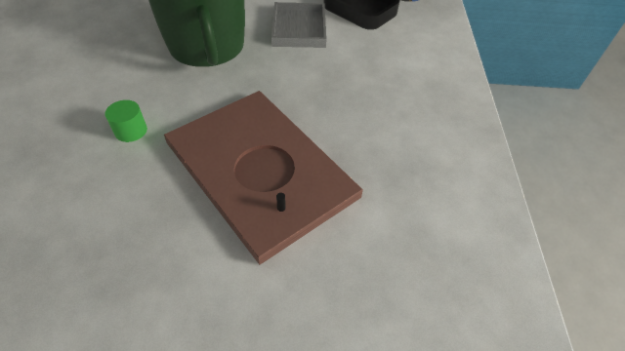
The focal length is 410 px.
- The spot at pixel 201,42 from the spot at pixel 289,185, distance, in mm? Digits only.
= 173
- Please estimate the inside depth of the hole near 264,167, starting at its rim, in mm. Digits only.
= 4
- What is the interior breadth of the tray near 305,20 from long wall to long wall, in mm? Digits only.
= 51
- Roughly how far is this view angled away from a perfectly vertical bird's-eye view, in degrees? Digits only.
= 38
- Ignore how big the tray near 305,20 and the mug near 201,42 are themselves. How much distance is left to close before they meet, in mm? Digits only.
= 27
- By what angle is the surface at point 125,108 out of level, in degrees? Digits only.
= 0
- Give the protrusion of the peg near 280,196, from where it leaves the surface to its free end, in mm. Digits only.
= 15
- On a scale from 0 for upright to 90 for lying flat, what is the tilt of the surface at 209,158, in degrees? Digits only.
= 90
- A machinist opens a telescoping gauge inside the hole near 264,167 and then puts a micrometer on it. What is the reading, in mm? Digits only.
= 46
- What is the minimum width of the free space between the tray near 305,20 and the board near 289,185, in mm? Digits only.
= 82
